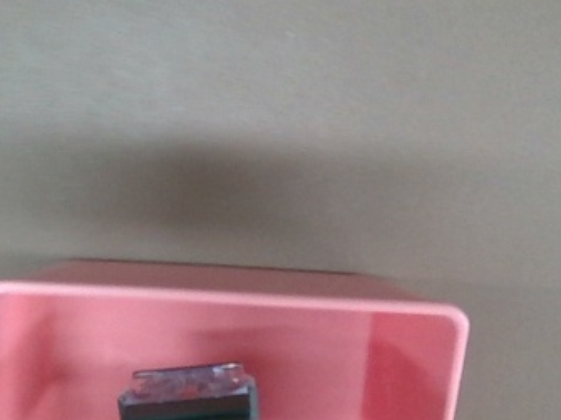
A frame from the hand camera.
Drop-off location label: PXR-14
camera to the pink tray near [419, 400] distance pls
In cm, please. Reply in plain English. Answer: From the lens, the pink tray near [419, 400] is about 21.7 centimetres away.
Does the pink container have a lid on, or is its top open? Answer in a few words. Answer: Its top is open
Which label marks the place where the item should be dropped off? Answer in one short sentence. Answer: The item should be dropped off at PXR-14.
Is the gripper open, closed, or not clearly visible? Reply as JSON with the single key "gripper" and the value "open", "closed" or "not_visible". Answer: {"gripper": "not_visible"}
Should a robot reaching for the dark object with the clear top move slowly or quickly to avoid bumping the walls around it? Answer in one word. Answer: Slowly
